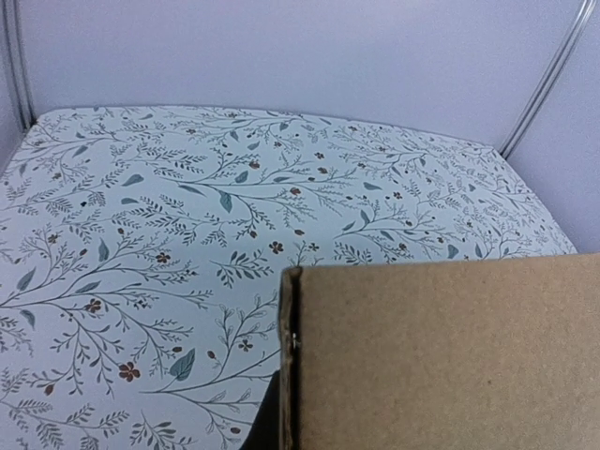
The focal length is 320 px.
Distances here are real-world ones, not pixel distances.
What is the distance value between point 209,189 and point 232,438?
0.293 m

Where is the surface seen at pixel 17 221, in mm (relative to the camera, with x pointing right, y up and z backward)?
(-343, -2, -288)

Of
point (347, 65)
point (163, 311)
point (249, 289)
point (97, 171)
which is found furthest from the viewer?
point (347, 65)

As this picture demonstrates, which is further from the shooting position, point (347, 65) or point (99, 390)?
point (347, 65)

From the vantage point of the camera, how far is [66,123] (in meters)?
0.432

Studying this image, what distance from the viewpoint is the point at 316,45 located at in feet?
1.683

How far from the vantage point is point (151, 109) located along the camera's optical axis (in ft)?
1.660

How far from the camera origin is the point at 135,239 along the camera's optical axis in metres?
0.324

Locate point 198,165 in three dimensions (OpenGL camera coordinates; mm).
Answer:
(-139, 77, -431)

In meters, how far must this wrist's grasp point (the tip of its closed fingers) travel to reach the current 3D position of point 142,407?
0.203

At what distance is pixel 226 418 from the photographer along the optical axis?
0.226 metres

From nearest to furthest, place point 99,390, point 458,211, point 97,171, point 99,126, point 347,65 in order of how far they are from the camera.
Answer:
1. point 99,390
2. point 97,171
3. point 99,126
4. point 458,211
5. point 347,65

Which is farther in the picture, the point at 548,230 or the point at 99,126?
the point at 548,230

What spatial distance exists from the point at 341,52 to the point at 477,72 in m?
0.349

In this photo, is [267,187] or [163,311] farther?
[267,187]

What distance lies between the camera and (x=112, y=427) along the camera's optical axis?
192 millimetres

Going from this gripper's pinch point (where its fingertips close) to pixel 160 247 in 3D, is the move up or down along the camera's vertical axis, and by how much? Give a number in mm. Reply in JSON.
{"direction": "up", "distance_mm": 22}

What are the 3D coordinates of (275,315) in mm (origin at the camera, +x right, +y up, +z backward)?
(-22, -94, -306)

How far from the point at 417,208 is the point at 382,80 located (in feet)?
0.943

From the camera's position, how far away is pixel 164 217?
354 mm

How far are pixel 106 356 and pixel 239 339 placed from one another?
126mm

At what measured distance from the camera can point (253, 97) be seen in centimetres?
56.5

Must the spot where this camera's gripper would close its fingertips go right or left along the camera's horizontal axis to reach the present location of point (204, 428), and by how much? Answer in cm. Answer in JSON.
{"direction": "left", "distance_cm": 7.6}

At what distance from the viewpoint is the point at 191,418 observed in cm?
21.9

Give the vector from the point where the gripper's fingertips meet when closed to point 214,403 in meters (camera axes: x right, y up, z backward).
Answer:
(-0.070, -0.102, -0.140)

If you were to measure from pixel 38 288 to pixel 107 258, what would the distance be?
3.35 inches

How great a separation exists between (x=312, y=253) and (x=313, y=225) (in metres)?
0.046
